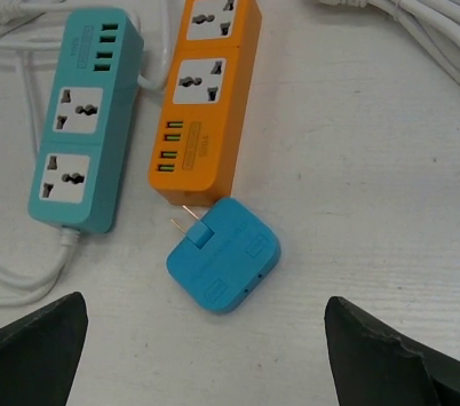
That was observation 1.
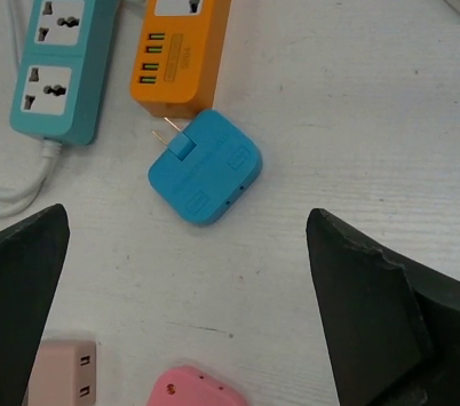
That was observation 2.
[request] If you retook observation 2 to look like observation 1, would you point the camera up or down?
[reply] Up
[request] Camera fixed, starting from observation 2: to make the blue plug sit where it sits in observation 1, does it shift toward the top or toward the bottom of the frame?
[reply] Toward the bottom
